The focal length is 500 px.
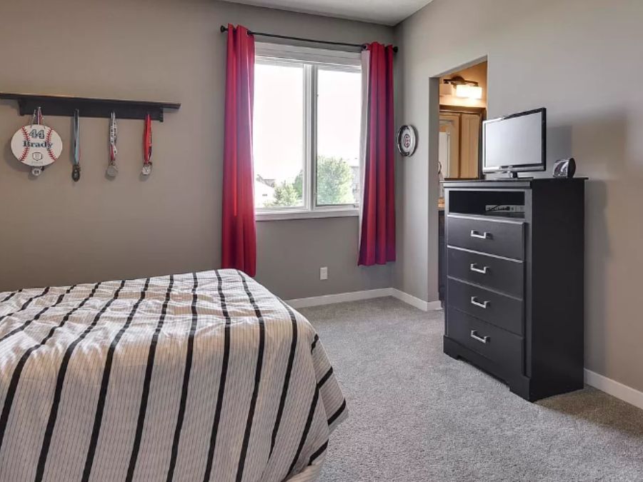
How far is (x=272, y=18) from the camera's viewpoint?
425 centimetres

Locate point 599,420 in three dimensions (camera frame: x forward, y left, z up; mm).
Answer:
(2282, -1323, -855)

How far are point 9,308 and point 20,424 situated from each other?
80 centimetres

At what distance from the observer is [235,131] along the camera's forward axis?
4073 millimetres

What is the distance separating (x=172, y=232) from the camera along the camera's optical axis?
13.4 feet

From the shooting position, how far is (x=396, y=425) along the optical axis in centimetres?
232

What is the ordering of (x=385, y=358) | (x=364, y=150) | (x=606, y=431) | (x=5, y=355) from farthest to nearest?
(x=364, y=150)
(x=385, y=358)
(x=606, y=431)
(x=5, y=355)

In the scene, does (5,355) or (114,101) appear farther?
(114,101)

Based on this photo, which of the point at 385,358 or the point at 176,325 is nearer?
the point at 176,325

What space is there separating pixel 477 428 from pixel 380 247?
2537 millimetres

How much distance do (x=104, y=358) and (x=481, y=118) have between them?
14.9ft

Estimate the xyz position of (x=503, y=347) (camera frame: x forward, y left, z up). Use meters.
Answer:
(2.70, -1.01, -0.59)

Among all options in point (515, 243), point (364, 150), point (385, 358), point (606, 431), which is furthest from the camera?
point (364, 150)

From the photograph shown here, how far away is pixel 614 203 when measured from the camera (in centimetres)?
248

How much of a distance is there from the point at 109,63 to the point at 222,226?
1.45m

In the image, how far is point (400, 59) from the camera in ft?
15.1

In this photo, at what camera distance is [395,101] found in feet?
15.3

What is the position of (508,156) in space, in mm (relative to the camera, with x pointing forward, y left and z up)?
(2905, -1118, 505)

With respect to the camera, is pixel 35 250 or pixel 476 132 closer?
pixel 35 250

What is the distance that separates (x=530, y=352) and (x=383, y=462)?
3.31 ft

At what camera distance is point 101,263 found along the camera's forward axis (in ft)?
12.8

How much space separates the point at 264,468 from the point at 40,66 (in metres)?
3.33

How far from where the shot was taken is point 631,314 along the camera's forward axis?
7.95ft
